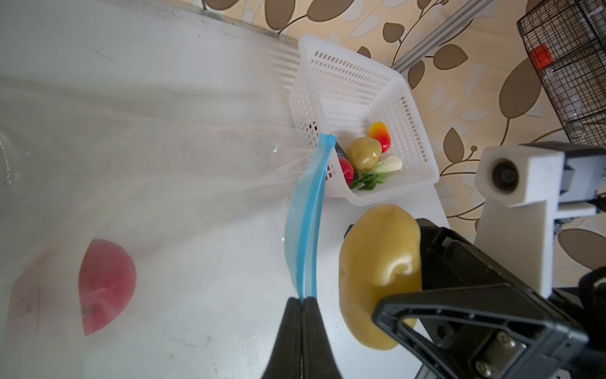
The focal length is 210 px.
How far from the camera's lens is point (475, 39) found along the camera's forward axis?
2.072 ft

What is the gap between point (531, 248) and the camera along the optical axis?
5.11 inches

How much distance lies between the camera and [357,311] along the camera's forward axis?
13.2 cm

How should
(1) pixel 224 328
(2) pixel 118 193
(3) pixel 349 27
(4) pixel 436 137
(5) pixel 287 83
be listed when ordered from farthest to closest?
(4) pixel 436 137 → (3) pixel 349 27 → (5) pixel 287 83 → (1) pixel 224 328 → (2) pixel 118 193

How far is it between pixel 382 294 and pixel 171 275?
8.81 inches

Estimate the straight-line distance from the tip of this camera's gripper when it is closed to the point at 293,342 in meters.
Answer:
0.03

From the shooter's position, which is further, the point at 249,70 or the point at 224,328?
the point at 249,70

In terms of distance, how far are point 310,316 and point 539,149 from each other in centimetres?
15.9

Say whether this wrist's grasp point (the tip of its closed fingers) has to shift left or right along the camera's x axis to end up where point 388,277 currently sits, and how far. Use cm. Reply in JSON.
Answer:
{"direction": "right", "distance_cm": 5.2}

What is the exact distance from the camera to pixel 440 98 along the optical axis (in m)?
0.72

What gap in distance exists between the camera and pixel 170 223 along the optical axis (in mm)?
247

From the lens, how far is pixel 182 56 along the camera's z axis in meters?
0.31

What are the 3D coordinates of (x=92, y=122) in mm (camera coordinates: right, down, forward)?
(-230, -69, 230)

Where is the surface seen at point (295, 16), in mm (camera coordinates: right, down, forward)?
(-14, -354, 463)

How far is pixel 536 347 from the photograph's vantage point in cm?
10.1

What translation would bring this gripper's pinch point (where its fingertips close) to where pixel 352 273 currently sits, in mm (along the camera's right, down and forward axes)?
(33, 0, 42)

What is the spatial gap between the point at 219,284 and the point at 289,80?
37.3 cm

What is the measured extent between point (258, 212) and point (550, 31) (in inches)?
27.70

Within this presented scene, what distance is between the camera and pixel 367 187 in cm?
39.5

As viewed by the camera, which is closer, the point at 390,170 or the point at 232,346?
the point at 232,346

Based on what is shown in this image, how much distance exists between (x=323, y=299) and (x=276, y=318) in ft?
0.29

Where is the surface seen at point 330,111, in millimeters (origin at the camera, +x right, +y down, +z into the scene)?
(65, -165, 481)

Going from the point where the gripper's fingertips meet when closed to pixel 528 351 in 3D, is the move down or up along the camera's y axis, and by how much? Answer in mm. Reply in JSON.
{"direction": "down", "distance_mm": 23}

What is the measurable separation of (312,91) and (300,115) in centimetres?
7.1

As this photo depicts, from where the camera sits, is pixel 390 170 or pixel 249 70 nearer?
pixel 249 70

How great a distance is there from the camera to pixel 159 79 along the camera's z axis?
0.28 metres

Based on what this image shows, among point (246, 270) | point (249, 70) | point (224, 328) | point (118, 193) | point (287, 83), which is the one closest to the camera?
point (118, 193)
